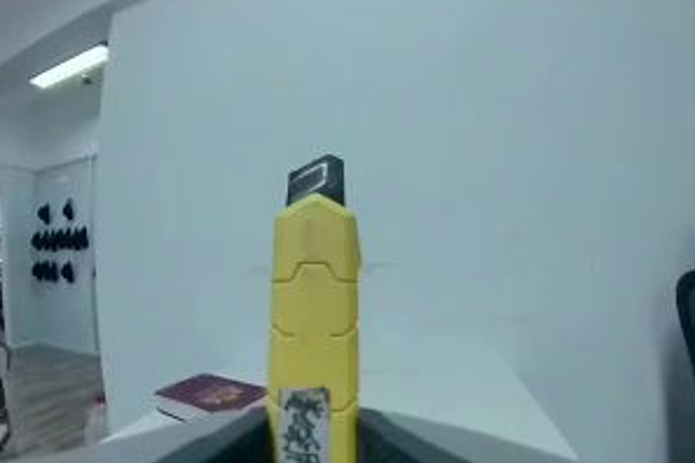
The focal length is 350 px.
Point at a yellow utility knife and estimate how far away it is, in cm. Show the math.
Pixel: (310, 286)
Opposite edges: (268, 412), (357, 407)
Size in pixels = √((357 − 268)² + (412 − 407)²) = 89 px
Actual size ≈ 2.7 cm
Depth = focal length × actual size ÷ size in pixels = 350 × 2.7 ÷ 89 = 10.6 cm
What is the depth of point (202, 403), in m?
0.66
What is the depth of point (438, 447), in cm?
8.0
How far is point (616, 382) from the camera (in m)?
0.73
